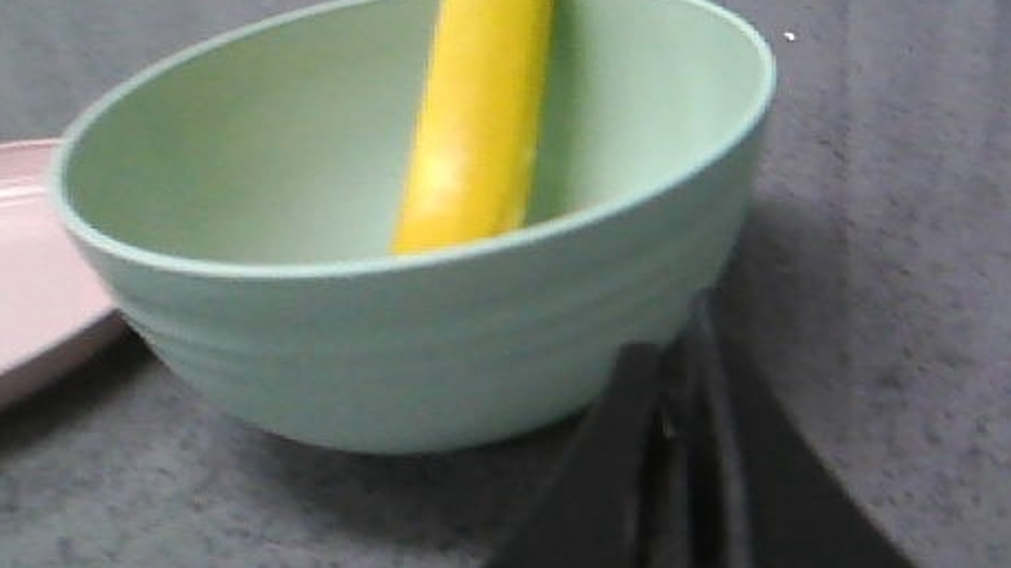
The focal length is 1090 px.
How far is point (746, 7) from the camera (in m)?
0.64
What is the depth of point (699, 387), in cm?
10.0
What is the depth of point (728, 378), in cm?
10.1
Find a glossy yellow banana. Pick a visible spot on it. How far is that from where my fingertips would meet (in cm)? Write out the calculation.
Where the fingertips would meet: at (690, 423), depth ~ 11.7 cm
Glossy yellow banana: at (475, 136), depth ~ 35.2 cm
Ahead = object depth - fingertip depth = 35.2 - 11.7 = 23.5 cm
Right of the fingertips ~ -6.3 cm
Down from the fingertips ~ -2.8 cm
Total distance = sqrt(ahead**2 + right**2 + down**2) = sqrt(23.5**2 + (-6.3)**2 + (-2.8)**2) = 24.5 cm
